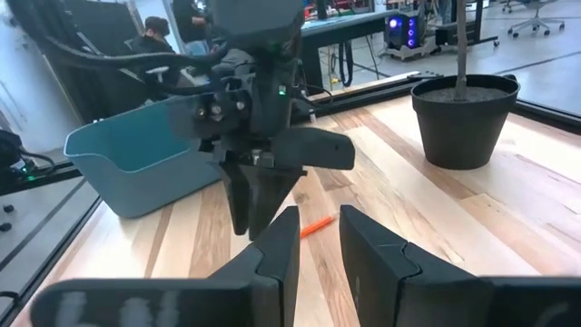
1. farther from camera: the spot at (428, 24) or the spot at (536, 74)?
spot at (428, 24)
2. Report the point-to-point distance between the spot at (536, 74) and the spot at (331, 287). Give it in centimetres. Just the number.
392.4
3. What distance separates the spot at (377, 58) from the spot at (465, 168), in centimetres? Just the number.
508.6
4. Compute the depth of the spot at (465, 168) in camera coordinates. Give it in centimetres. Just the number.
38.7
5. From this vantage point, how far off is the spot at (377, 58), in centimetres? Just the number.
498.1
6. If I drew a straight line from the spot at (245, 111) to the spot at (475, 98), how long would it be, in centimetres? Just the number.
30.9
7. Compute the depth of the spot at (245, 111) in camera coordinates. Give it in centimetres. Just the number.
23.7
